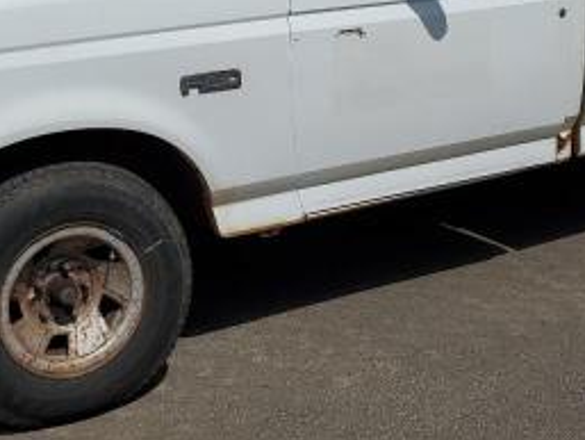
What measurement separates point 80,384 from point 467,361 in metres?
1.38

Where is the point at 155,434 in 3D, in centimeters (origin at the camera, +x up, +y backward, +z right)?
(-67, -390, -43)

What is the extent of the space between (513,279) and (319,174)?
1.31 m

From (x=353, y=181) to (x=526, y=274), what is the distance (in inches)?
48.5

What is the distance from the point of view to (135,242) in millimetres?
3909

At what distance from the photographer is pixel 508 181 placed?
6933mm

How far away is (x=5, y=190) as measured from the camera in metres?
3.67

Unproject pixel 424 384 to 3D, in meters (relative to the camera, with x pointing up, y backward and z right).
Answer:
(-0.56, -4.21, 0.45)

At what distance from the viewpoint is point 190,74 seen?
391 centimetres

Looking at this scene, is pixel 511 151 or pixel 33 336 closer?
pixel 33 336

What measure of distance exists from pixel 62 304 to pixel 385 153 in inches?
51.5

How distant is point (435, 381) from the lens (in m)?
4.23

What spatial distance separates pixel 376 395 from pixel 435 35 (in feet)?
4.34

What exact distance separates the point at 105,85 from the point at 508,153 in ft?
6.06

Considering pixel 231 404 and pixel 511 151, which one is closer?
pixel 231 404

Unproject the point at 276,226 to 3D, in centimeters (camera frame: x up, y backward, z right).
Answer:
(-2, -431, -6)

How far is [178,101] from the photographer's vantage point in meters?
3.91

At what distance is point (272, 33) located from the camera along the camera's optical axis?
406 cm

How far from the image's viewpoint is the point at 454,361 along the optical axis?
173 inches

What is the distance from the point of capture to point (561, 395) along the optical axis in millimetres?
4118
